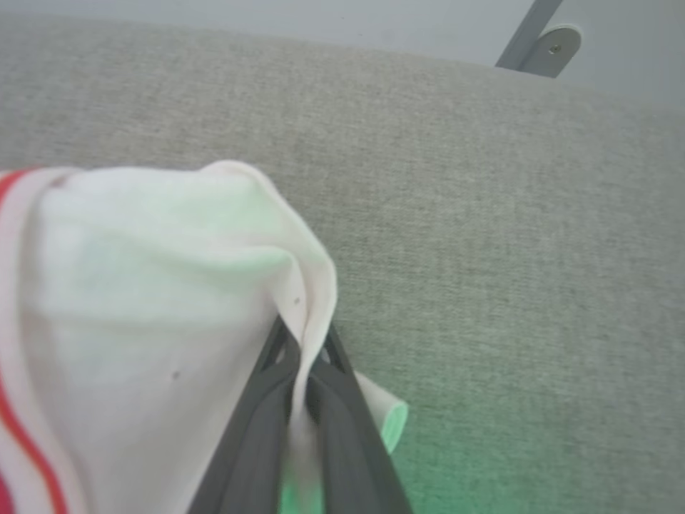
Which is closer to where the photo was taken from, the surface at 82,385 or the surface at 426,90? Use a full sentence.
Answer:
Comparing the surface at 82,385 with the surface at 426,90, the nearer to the camera is the surface at 82,385.
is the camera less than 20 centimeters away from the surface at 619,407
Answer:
yes
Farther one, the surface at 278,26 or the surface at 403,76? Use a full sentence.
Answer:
From the camera's viewpoint, the farther of the surface at 278,26 and the surface at 403,76 is the surface at 278,26.
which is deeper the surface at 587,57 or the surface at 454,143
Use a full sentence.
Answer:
Looking at the surface at 587,57 and the surface at 454,143, the one further back is the surface at 587,57.
